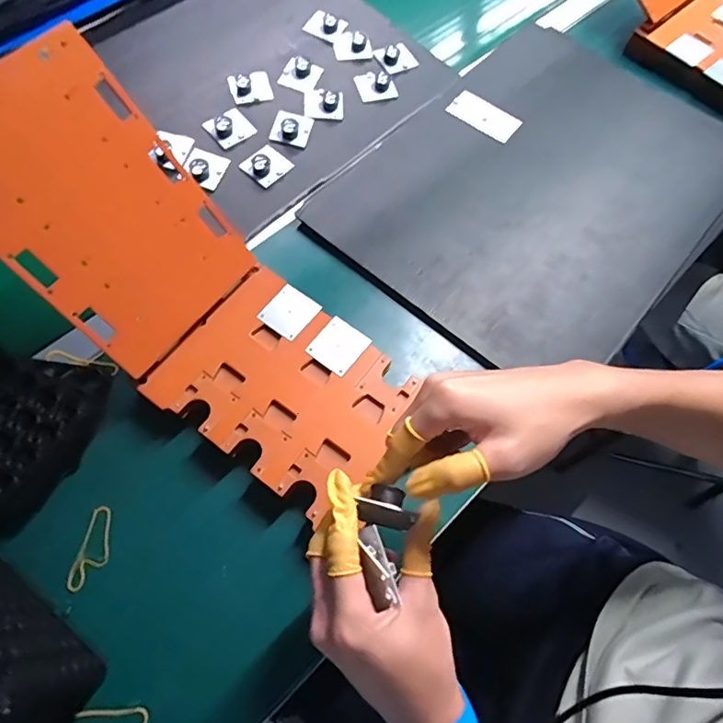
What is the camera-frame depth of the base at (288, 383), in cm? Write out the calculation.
Opposite edges: (198, 325), (378, 461)
Real size across the line of sight: about 21.6 cm
Size in the image = sqrt((378 - 198)^2 + (461 - 325)^2) = 226 px
Focal length: about 510 px
Depth = focal length * real size / size in the image = 510 * 21.6 / 226 = 48.7 cm
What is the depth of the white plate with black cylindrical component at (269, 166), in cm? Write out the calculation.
Opposite edges: (251, 178), (280, 153)
Real size across the line of sight: about 4.5 cm
Size in the image = sqrt((280 - 251)^2 + (178 - 153)^2) = 38 px
Depth = focal length * real size / size in the image = 510 * 4.5 / 38 = 60.4 cm
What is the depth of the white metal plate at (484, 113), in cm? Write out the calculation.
Opposite edges: (453, 99), (514, 133)
Real size across the line of sight: about 9.1 cm
Size in the image = sqrt((514 - 453)^2 + (133 - 99)^2) = 70 px
Depth = focal length * real size / size in the image = 510 * 9.1 / 70 = 66.3 cm
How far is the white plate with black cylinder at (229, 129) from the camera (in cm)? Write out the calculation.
Opposite edges: (202, 125), (257, 131)
Real size across the line of sight: about 6.7 cm
Size in the image = sqrt((257 - 202)^2 + (131 - 125)^2) = 55 px
Depth = focal length * real size / size in the image = 510 * 6.7 / 55 = 62.1 cm
